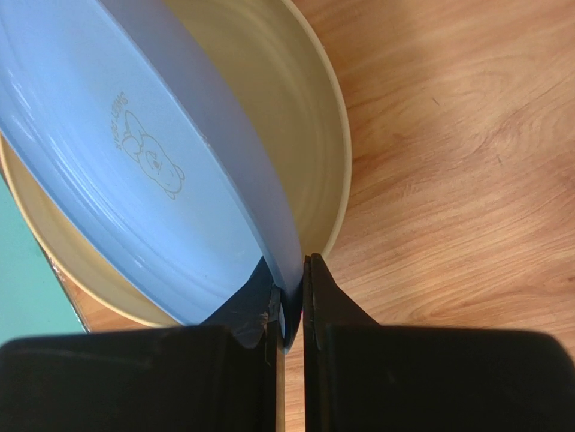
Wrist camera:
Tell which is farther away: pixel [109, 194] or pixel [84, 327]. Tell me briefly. That's pixel [84, 327].
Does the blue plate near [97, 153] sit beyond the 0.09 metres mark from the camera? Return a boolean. True
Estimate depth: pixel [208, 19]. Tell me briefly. Depth: 0.186 metres.
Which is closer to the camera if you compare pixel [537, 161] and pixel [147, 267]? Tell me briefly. That's pixel [537, 161].
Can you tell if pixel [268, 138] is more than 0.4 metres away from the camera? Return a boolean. False
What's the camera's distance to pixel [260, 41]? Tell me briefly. Estimated at 0.183 metres.
